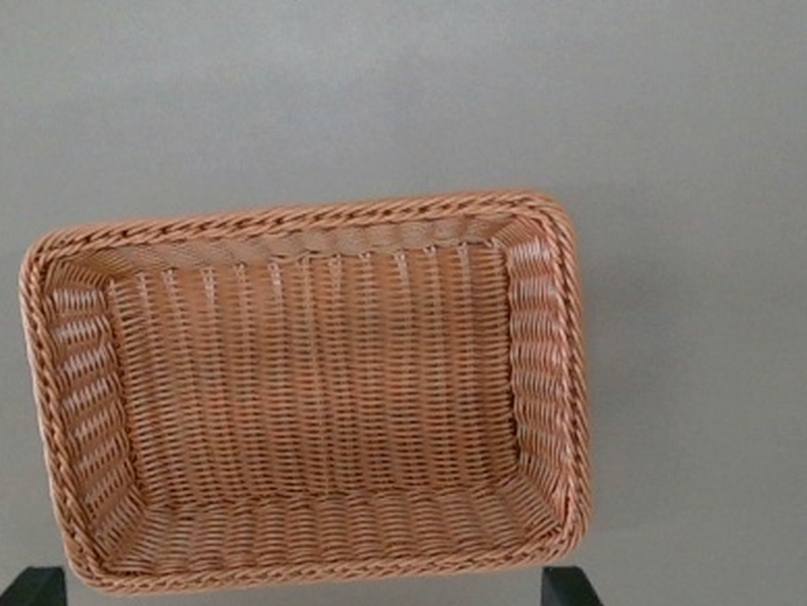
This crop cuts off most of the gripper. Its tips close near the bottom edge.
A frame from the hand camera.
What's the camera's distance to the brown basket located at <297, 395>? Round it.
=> approximately 0.56 m
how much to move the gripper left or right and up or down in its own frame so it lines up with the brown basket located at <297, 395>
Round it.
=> left by 0.03 m, down by 0.05 m
